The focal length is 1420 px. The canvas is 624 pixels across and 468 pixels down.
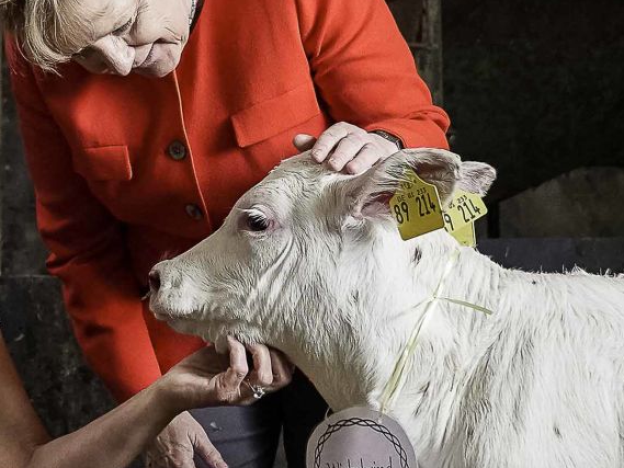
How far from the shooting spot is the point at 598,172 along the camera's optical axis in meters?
7.80

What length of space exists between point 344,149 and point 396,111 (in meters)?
0.28

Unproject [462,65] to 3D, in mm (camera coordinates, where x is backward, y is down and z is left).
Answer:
(-5222, -620, -550)

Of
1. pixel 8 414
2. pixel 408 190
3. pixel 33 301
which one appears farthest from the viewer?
pixel 33 301

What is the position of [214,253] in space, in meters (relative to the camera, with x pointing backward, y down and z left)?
(-2.26, 0.03, 0.16)

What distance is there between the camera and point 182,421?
98.8 inches

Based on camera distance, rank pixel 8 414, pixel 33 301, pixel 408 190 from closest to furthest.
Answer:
pixel 408 190 → pixel 8 414 → pixel 33 301

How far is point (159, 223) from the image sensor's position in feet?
8.61

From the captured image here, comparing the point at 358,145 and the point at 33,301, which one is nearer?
the point at 358,145

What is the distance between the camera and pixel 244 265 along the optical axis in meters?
2.24

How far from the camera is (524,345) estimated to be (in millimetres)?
2278

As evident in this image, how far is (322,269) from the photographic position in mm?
2225

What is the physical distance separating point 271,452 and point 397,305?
553mm

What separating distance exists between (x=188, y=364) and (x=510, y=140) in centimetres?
354

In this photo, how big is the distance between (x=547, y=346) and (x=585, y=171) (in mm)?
5573

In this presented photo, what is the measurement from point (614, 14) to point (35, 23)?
3456 mm

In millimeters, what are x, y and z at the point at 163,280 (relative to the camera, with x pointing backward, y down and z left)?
(-2248, 73, 236)

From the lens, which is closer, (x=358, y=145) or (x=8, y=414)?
(x=358, y=145)

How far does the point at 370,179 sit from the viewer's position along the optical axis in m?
2.12

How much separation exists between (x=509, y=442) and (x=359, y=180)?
463 millimetres

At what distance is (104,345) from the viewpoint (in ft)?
8.94

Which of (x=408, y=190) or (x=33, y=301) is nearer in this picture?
(x=408, y=190)

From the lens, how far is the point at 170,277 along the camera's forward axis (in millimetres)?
2246
